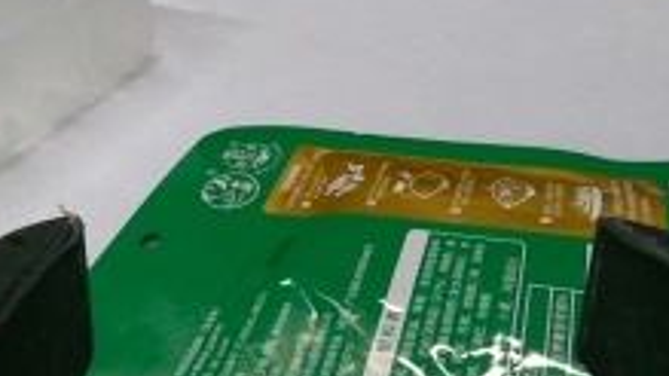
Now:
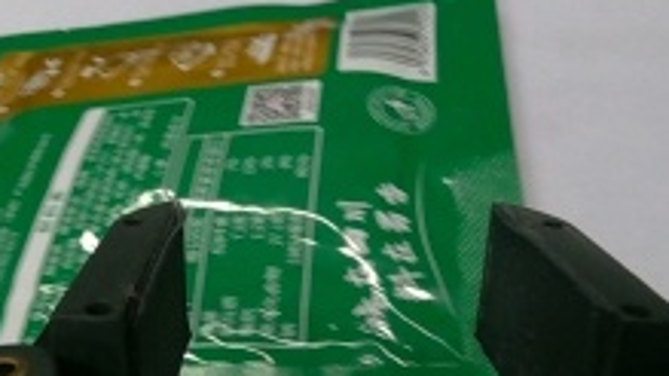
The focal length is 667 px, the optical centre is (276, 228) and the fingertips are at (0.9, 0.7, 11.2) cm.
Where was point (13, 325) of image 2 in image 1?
out of view
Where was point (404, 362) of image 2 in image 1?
out of view
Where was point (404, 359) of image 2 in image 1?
out of view
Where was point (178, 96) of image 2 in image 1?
[507, 235]
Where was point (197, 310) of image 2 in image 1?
out of view
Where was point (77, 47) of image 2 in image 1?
[377, 156]
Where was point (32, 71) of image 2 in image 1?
[333, 171]
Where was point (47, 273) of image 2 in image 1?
out of view
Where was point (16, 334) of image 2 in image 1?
out of view
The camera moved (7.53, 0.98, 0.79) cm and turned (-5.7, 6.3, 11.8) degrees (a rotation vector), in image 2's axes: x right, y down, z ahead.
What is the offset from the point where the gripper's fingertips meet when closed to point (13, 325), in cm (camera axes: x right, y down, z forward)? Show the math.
Same point in image 1: out of view, so can't triangulate
Depth by eye ≈ 16.4 cm
Right of the camera = (x - centre x) * depth / focal length = (13 - 276) * 16.4 / 667 = -6.5 cm
Down from the camera = (y - centre y) * depth / focal length = (325 - 228) * 16.4 / 667 = 2.4 cm
Offset = (right, down, depth) - fingertips = (-6.5, 2.4, 16.4) - (0.9, 0.7, 11.2) = (-7.4, 1.7, 5.2) cm
Between the fingers? no
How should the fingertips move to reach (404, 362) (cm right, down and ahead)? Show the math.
Same point in image 1: out of view, so can't triangulate
Depth by eye ≈ 13.8 cm
Right of the camera = (x - centre x) * depth / focal length = (404 - 276) * 13.8 / 667 = 2.6 cm
Down from the camera = (y - centre y) * depth / focal length = (362 - 228) * 13.8 / 667 = 2.8 cm
Offset = (right, down, depth) - fingertips = (2.6, 2.8, 13.8) - (0.9, 0.7, 11.2) = (1.7, 2.1, 2.6) cm
Between the fingers? no
